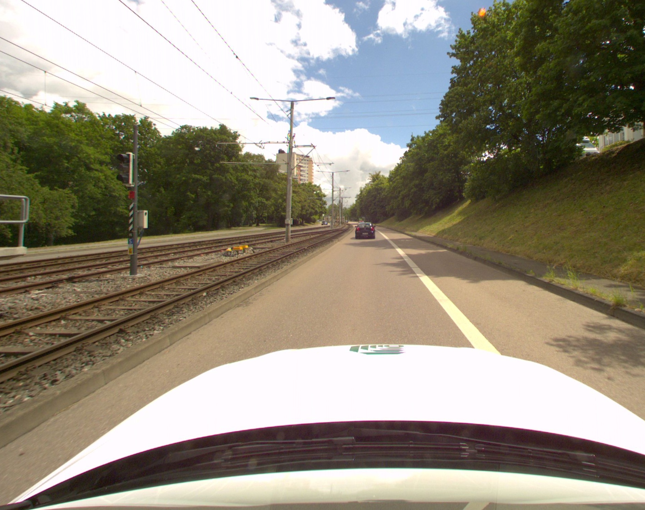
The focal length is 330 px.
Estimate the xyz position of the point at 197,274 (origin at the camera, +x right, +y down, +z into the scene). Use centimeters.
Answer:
(-357, 52, 1071)

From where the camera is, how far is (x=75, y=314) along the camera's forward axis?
6.62 metres

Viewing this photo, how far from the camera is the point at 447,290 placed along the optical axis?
703cm

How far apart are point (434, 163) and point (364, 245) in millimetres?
28260

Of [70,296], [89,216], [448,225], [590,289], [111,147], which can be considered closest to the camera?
[590,289]

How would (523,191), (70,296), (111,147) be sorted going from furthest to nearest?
(111,147), (523,191), (70,296)

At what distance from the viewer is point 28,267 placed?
1221 centimetres

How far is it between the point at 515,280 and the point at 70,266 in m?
14.7

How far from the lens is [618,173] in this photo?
1261 centimetres

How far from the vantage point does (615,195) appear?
1055cm

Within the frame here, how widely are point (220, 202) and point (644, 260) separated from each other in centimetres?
5435

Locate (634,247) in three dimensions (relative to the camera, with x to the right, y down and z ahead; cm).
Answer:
(726, -12, 674)

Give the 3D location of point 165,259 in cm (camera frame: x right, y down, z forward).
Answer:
(-565, 9, 1349)

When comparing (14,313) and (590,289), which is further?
(14,313)

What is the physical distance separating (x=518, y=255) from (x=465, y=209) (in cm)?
2342

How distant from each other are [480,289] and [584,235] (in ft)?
16.7

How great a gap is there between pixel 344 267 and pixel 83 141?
46586mm

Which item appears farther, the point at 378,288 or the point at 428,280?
the point at 428,280

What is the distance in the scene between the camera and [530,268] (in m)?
8.35

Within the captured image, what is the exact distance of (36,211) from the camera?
84.6 ft

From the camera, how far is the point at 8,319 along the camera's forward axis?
6.51 metres

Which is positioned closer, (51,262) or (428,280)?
(428,280)

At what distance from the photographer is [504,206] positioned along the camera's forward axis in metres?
21.9
